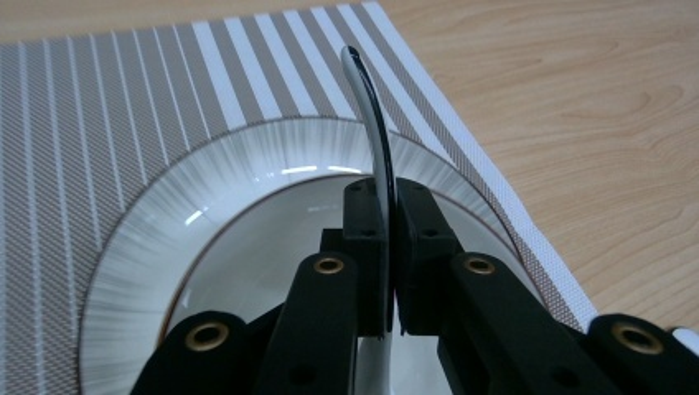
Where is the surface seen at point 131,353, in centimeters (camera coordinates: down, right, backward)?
(5.9, -8.4, -13.6)

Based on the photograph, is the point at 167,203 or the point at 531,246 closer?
the point at 167,203

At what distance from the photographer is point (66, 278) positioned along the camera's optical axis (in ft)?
0.53

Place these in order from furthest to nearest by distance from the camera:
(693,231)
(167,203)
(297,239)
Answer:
(693,231), (297,239), (167,203)

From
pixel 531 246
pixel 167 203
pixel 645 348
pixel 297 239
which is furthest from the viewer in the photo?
pixel 531 246

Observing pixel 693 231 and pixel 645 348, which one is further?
pixel 693 231

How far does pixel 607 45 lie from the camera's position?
32.3 centimetres

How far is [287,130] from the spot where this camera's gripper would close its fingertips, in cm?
9.2

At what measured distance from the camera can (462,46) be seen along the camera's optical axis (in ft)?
0.95

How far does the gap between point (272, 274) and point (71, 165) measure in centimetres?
12.6

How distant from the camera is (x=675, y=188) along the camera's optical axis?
248 millimetres

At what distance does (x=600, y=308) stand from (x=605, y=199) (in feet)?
0.25

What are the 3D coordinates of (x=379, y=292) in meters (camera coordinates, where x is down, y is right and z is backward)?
(0.022, 0.007, -0.082)

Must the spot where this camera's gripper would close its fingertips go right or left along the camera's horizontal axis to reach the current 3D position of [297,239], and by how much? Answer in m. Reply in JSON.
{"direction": "left", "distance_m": 0.036}

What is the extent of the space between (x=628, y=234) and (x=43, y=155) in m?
0.34

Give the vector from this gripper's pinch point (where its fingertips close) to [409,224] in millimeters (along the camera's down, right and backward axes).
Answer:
(-1, 5, 29)

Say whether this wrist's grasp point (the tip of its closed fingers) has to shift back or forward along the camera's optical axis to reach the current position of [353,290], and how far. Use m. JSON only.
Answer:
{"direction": "back", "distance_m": 0.047}

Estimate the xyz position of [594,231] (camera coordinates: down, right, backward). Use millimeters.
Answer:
(21, 152, -220)

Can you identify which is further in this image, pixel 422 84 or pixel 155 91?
pixel 422 84

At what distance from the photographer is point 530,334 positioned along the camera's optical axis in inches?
2.18

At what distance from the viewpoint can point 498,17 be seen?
12.57 inches

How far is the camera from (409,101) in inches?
9.90

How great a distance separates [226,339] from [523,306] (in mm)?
51

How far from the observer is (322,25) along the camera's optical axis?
27.8 cm

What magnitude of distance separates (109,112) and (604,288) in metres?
0.30

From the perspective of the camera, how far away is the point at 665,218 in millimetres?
234

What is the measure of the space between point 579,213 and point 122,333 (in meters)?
0.25
